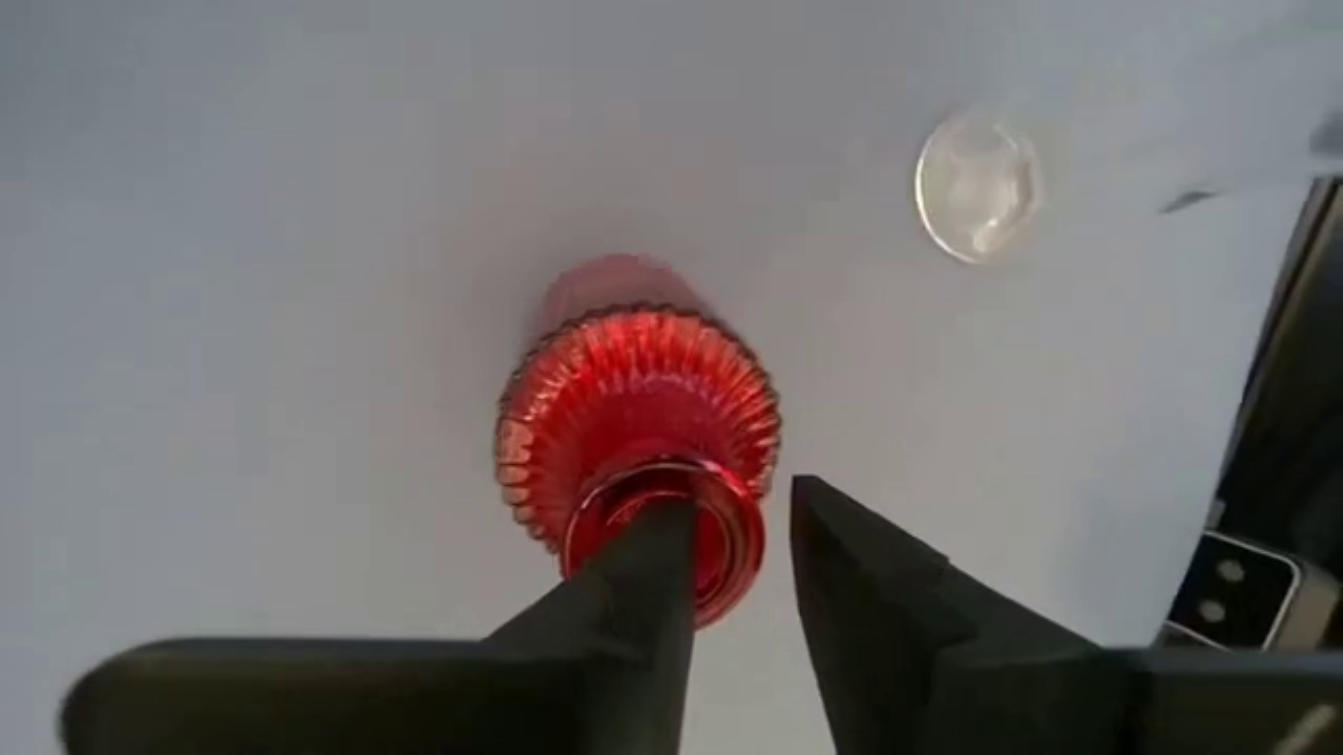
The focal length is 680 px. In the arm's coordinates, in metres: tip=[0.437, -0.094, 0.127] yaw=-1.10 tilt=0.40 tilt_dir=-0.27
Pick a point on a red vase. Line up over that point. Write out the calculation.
Red vase: pixel (641, 401)
Spot straight below the gripper: (733, 498)
Gap right in the image ≈ -0.008 m
Gap up in the image ≈ 0.014 m
Image right, in the arm's axes = (cos(yaw), sin(yaw)) = (cos(-1.10), sin(-1.10)) = (0.454, -0.891)
Image up, in the arm's axes = (-sin(yaw), cos(yaw)) = (0.891, 0.454)
Move = gap right × image right + gap up × image up = -0.008 × (0.454, -0.891) + 0.014 × (0.891, 0.454) = (0.009, 0.013) m
Target = tip + move = (0.437, -0.094) + (0.009, 0.013) = (0.446, -0.081) m
Distance to move = √(0.009² + 0.013²) = 0.016 m
Already lined up (within 0.02 m)? 0.016 < 0.02, so yes
